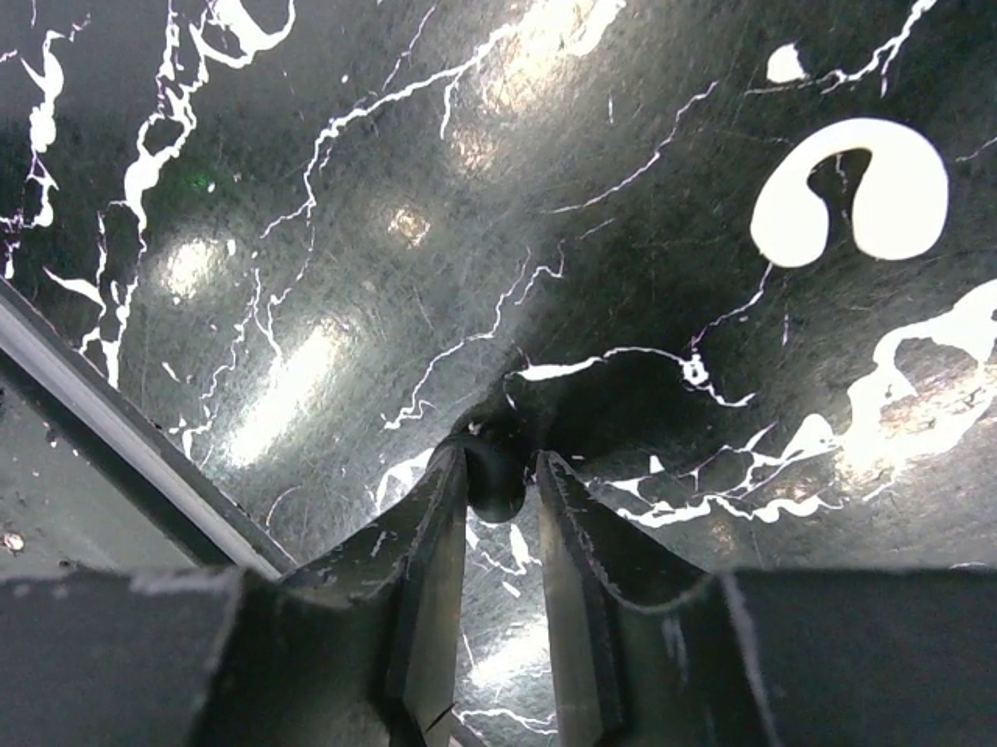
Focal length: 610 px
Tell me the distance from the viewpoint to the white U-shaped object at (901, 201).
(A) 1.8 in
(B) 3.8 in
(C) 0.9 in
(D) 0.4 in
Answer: B
